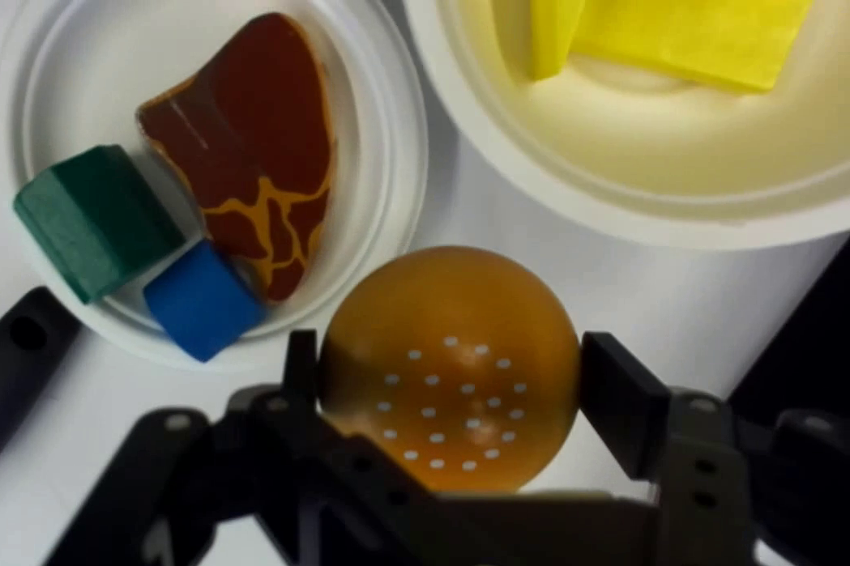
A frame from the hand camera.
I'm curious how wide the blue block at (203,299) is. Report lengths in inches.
1.2in.

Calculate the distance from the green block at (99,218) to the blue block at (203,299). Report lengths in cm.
4.1cm.

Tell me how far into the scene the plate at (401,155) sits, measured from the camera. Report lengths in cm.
19.0cm.

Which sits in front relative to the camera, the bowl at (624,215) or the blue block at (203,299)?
The bowl.

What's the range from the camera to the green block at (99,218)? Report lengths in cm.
18.4cm.

